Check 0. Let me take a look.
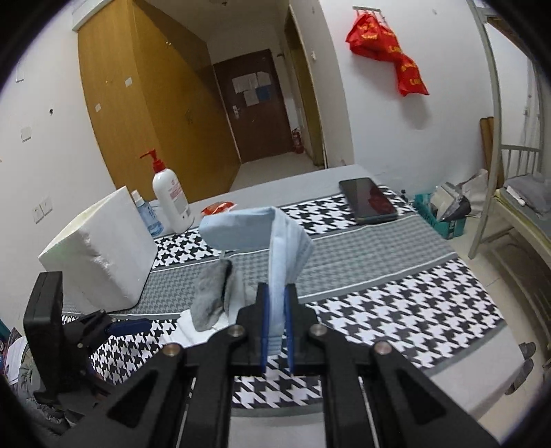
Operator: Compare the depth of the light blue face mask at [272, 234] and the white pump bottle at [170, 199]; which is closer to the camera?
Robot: The light blue face mask sits closer.
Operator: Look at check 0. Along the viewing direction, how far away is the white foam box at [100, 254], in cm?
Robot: The camera is 22.8 centimetres from the white foam box at [100, 254].
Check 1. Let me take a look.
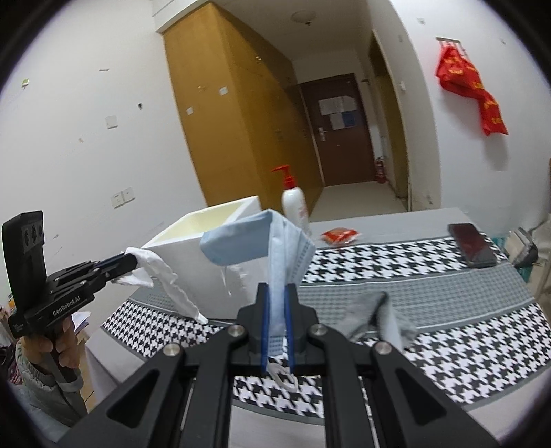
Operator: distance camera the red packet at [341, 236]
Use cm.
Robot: 46.0 centimetres, roughly.
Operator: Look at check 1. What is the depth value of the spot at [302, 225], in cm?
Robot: Around 46.7 centimetres.
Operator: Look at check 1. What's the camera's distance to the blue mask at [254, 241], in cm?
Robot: Its depth is about 14.4 centimetres.
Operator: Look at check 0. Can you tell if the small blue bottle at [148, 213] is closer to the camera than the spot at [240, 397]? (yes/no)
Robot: No.
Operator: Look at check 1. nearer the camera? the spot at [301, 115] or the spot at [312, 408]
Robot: The spot at [312, 408] is in front.
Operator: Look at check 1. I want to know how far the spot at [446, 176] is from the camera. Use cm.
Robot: It's 96.9 centimetres away.
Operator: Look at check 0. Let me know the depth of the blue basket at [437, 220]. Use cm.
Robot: Estimated at 113.8 centimetres.
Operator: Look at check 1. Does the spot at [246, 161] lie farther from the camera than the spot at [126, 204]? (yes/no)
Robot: Yes.
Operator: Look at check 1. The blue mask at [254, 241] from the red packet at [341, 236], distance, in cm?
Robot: That's roughly 35.5 centimetres.
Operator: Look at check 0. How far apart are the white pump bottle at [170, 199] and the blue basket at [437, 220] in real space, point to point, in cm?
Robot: About 152.6 centimetres.
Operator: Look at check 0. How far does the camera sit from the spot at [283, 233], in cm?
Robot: The depth is 12.5 centimetres.
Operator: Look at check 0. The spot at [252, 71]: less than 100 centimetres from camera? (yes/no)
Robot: No.
